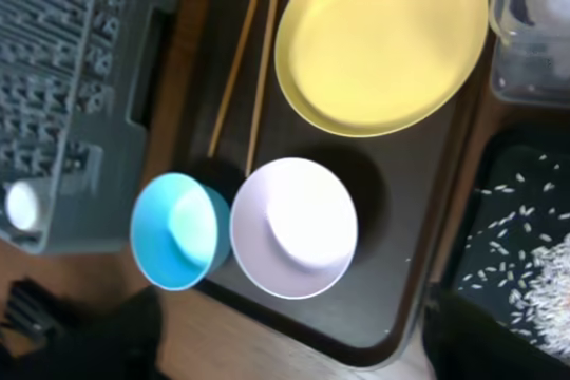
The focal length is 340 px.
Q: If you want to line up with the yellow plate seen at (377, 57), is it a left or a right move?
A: Right.
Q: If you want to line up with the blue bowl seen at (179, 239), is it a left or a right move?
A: Left.
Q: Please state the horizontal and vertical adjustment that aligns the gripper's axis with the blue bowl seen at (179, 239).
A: 5.0 inches left, 5.9 inches down.
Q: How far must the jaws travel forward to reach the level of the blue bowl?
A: About 10.6 inches.
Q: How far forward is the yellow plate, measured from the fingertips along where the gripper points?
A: About 10.4 inches.
